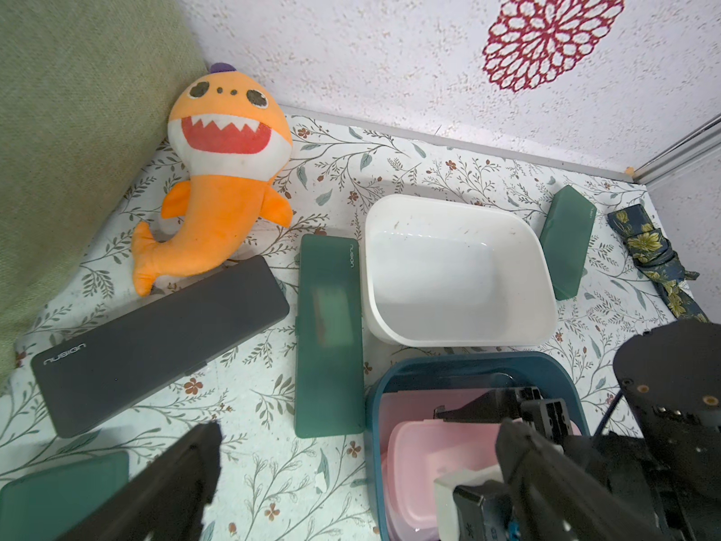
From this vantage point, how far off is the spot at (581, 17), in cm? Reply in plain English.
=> About 36.1 centimeters.
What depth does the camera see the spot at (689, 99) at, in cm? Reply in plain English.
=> Its depth is about 47.3 centimeters.
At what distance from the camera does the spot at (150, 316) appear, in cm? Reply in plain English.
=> The camera is 27.4 centimeters from the spot at (150, 316).
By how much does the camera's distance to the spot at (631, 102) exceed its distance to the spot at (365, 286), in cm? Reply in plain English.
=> The spot at (631, 102) sits 15.9 centimeters further back.
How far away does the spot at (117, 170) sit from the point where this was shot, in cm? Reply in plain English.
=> Looks like 27.8 centimeters.
